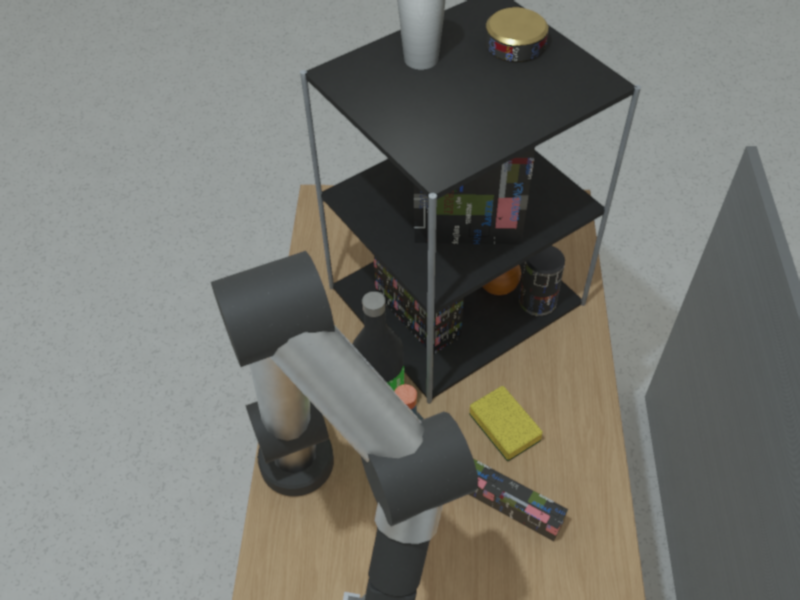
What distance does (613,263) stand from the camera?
2.589 metres

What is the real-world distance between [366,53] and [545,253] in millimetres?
451

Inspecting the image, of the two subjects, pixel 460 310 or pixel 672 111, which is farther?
pixel 672 111

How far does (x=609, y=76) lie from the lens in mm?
1136

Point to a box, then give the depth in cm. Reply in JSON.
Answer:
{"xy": [519, 502], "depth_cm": 121.9}

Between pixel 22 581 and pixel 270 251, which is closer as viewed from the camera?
pixel 22 581

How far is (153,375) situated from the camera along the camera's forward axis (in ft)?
7.771

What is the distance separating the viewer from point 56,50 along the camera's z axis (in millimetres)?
3315

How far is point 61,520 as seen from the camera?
2.108 meters

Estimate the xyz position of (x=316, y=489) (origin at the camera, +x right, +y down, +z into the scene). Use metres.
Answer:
(-0.128, 0.289, 1.281)

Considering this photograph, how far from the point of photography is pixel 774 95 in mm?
3065

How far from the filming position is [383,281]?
4.724 ft

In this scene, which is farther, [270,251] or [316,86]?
[270,251]

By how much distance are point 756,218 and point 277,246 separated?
153.7 centimetres

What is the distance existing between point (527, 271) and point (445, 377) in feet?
0.732

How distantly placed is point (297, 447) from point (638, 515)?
1208 mm

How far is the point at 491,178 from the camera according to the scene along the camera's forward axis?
45.55 inches

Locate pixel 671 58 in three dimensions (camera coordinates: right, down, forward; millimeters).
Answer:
(1039, -924, 3210)
